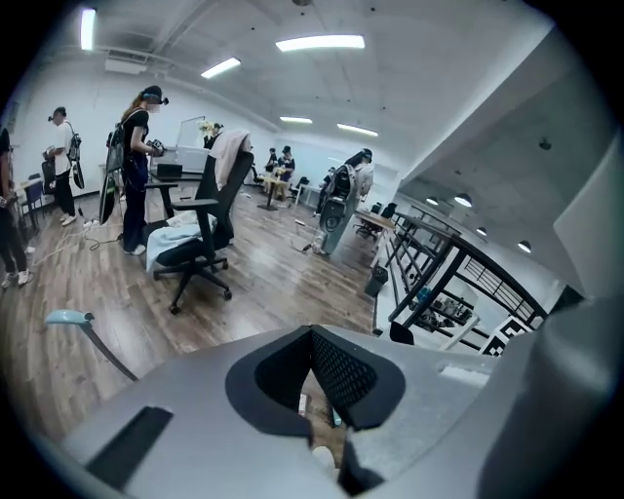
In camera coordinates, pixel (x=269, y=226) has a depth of 2.55m.
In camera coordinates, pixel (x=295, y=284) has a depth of 1.44m.
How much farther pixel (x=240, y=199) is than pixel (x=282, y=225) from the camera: 0.84m.
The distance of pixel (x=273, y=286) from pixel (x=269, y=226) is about 1.50m.
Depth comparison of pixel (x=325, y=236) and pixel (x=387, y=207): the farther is pixel (x=387, y=207).
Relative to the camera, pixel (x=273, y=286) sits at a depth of 1.32m.
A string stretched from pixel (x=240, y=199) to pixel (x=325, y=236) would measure 2.85m.
